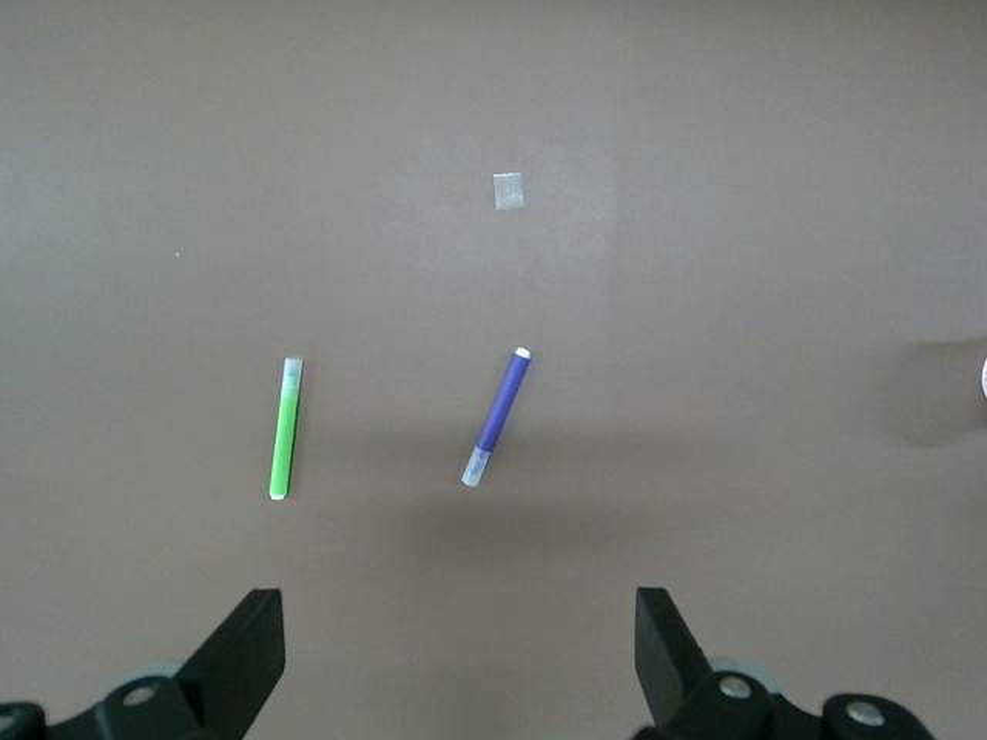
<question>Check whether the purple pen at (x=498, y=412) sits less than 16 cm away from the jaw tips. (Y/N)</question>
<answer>N</answer>
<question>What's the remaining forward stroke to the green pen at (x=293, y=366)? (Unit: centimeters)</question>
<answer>Approx. 37.8 cm</answer>
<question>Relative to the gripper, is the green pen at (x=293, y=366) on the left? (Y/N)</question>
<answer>Y</answer>
